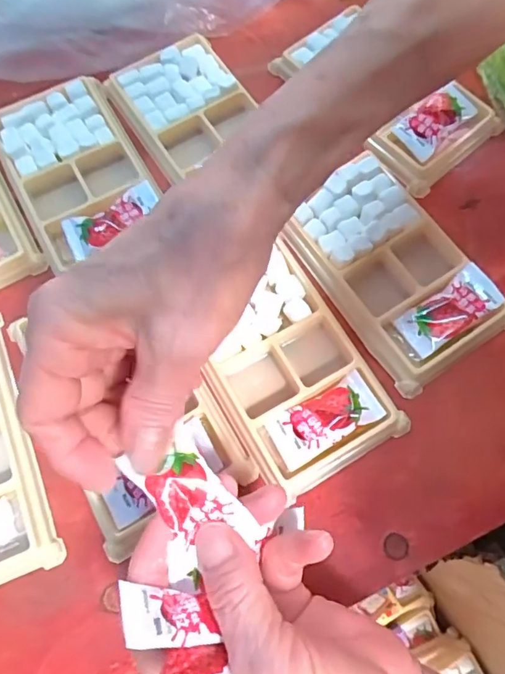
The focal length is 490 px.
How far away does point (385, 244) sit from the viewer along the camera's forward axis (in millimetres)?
272

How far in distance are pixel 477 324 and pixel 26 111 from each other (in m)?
0.299

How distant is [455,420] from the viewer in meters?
0.251

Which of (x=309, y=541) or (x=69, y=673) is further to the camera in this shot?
(x=69, y=673)

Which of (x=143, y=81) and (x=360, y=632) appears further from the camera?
(x=143, y=81)

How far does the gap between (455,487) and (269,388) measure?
10.6 cm

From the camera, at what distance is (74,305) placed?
0.497 feet

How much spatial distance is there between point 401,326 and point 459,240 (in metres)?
0.070

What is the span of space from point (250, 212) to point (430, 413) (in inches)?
6.32

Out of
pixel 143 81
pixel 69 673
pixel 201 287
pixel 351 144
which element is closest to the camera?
pixel 201 287

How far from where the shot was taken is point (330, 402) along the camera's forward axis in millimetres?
246

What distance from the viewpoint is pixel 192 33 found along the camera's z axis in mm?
336

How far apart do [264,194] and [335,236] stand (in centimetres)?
13.4

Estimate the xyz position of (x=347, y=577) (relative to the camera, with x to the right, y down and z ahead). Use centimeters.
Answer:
(4.5, 11.3, 22.7)

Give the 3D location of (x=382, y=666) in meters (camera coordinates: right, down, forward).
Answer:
(0.045, 0.114, 0.166)

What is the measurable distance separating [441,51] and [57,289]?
6.29 inches

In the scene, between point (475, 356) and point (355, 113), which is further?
point (475, 356)

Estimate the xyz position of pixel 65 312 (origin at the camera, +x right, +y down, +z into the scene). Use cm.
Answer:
(-5.8, -0.8, 15.2)

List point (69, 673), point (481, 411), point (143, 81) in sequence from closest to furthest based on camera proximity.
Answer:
point (69, 673) → point (481, 411) → point (143, 81)

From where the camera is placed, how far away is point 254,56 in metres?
0.339

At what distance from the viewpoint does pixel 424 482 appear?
0.792 ft

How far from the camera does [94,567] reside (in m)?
0.233

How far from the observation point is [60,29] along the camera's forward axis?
32.2cm
